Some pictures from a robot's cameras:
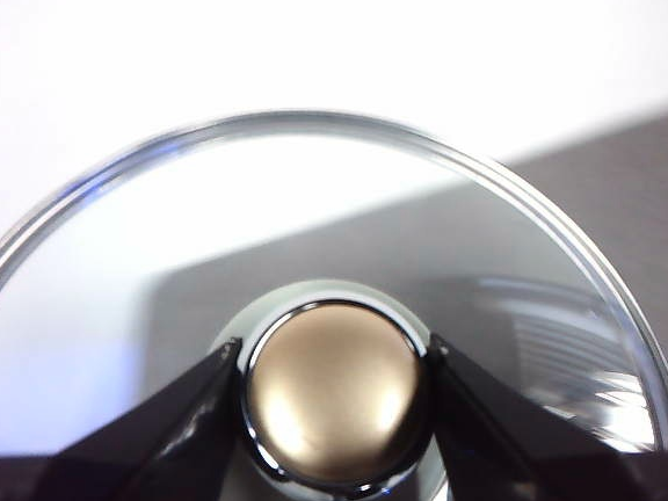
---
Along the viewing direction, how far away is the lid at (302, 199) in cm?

72.5 cm.

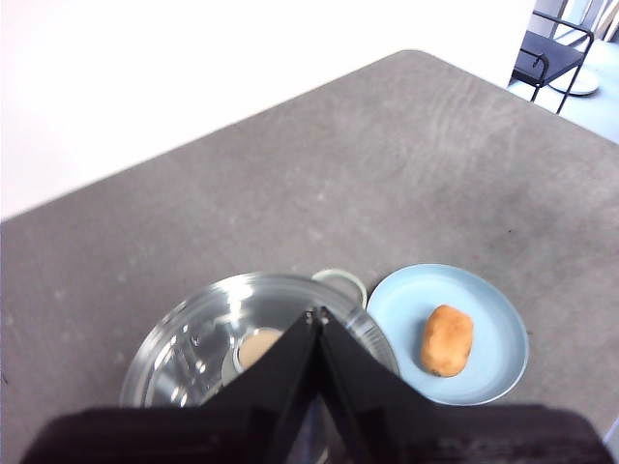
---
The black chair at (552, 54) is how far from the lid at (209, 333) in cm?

207.4 cm.

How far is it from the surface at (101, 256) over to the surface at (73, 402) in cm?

22.0 cm.

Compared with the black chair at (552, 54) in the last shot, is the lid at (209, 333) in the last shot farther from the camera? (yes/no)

No.

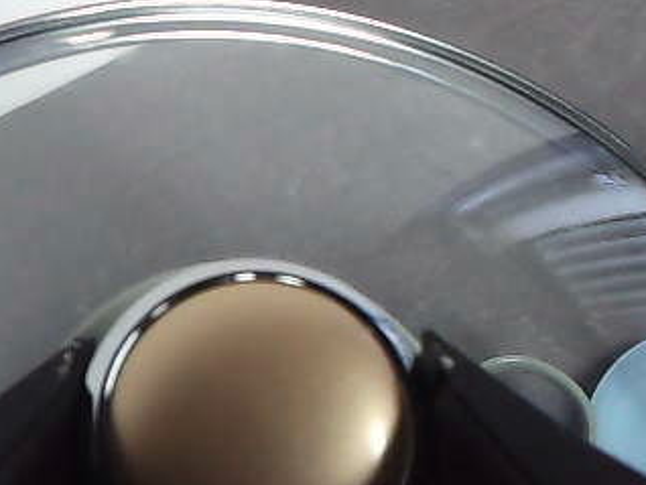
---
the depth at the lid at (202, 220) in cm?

70.4 cm.

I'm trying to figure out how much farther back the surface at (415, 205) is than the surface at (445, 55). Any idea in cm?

49.0 cm.

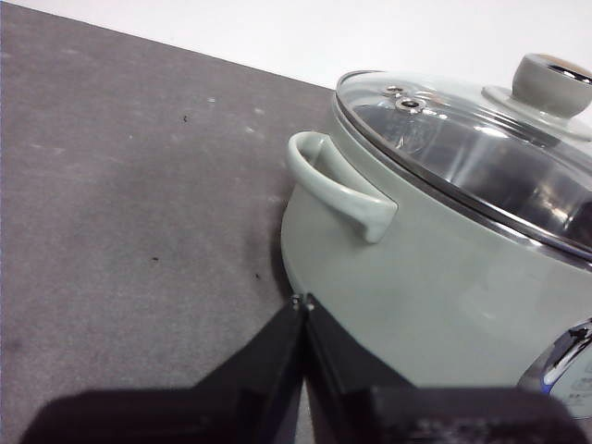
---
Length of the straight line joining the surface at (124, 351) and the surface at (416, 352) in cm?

15.8 cm.

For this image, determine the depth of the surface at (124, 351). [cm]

23.3 cm.

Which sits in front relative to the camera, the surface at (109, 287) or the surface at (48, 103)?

The surface at (109, 287).

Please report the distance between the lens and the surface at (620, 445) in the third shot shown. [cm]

56.1 cm.

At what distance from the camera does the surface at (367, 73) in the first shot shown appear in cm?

68.8 cm.

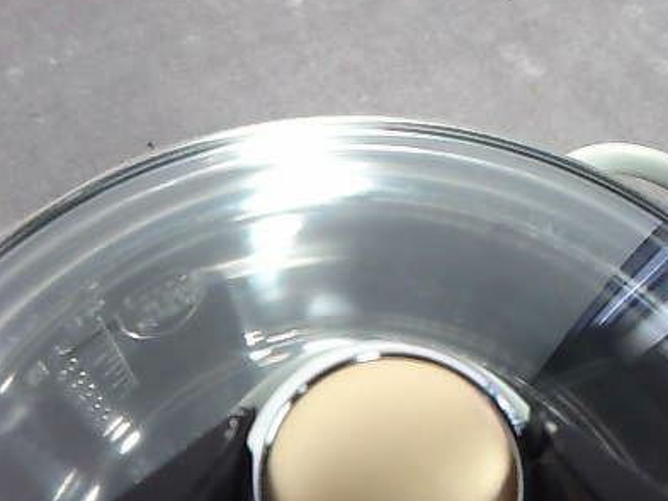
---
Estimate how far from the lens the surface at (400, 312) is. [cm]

23.4 cm.

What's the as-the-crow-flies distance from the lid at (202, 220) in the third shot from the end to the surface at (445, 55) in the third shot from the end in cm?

52.6 cm.

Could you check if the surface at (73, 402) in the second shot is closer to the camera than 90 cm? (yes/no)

Yes.

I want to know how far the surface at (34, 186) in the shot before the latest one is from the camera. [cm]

32.0 cm.

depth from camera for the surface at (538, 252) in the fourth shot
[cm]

17.8 cm.

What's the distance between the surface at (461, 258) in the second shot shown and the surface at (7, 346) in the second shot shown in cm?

62.9 cm.

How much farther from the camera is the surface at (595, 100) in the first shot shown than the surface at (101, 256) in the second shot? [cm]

10.5 cm.

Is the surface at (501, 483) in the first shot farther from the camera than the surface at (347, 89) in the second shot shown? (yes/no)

No.

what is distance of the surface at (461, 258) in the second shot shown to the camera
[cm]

66.5 cm.

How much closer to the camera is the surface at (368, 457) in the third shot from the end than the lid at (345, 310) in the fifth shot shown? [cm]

13.0 cm.

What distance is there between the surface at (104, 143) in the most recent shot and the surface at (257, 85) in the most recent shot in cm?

8.5 cm.

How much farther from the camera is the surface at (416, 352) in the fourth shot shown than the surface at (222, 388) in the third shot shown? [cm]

11.5 cm.

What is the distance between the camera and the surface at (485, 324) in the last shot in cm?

23.1 cm.

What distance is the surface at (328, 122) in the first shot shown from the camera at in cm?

24.2 cm.

